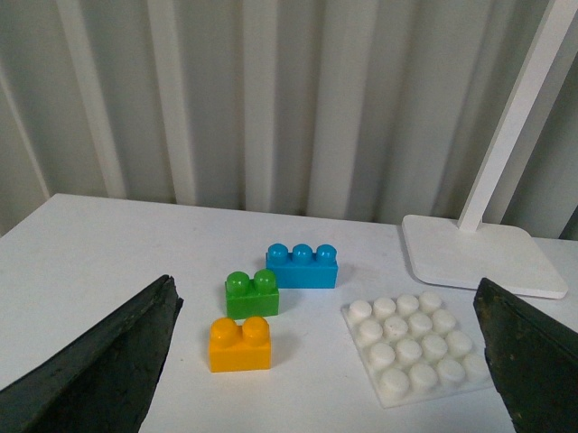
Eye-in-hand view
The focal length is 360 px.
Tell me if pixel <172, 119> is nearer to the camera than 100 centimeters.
yep

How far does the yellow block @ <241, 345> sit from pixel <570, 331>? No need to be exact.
Around 33 centimeters, point to point.

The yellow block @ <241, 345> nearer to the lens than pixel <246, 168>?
yep

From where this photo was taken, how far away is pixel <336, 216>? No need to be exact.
Depth: 69 centimeters.

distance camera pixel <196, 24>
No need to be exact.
The camera is 55 centimeters from pixel <196, 24>.

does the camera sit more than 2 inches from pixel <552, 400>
yep

